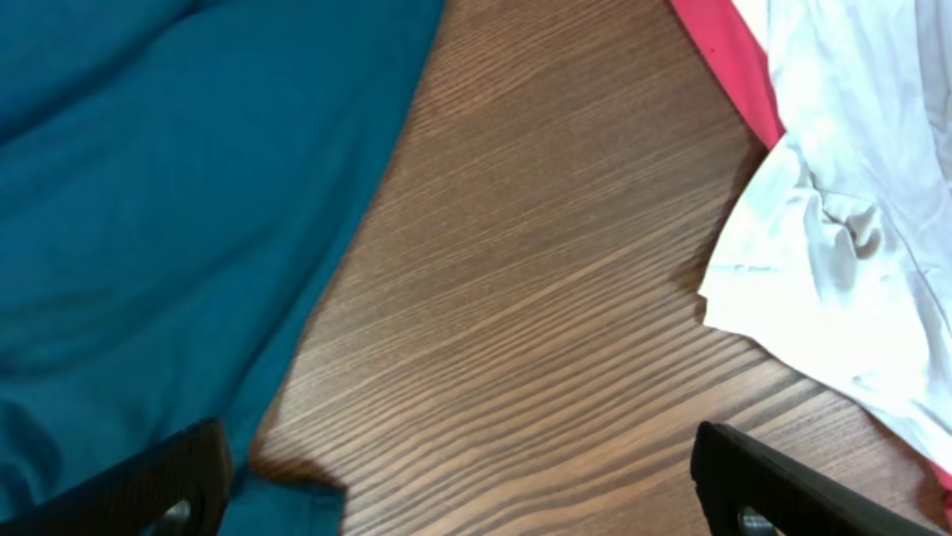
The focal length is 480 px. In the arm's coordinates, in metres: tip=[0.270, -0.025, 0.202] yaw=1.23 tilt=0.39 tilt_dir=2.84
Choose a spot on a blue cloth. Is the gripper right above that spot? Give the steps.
Blue cloth: pixel (203, 116)
Spot straight below the gripper: (479, 307)
Offset right in the image ≈ -0.179 m
Offset up in the image ≈ 0.122 m
Image right, in the arm's axes = (cos(yaw), sin(yaw)) = (cos(1.23), sin(1.23)) = (0.334, 0.942)
Image up, in the arm's axes = (-sin(yaw), cos(yaw)) = (-0.942, 0.334)
Move = offset right · image right + offset up · image up = -0.179 · (0.334, 0.942) + 0.122 · (-0.942, 0.334) = (-0.175, -0.128) m
Goal = tip + move = (0.270, -0.025) + (-0.175, -0.128) = (0.095, -0.153) m
Distance to move = √((-0.175)² + (-0.128)²) = 0.217 m
Lined up (within 0.02 m)? 0.217 ≥ 0.02, so no
